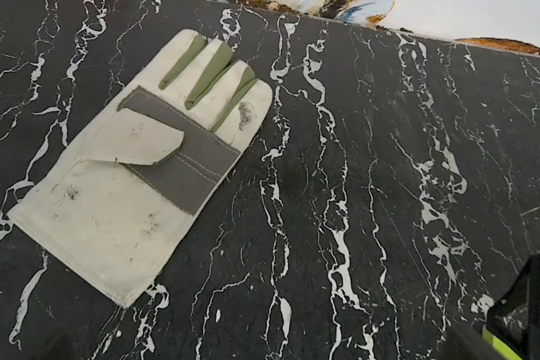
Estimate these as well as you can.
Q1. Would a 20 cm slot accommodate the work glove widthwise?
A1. yes

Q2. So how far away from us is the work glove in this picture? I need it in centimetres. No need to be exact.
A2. 32 cm

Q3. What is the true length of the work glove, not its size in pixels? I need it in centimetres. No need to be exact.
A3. 24 cm

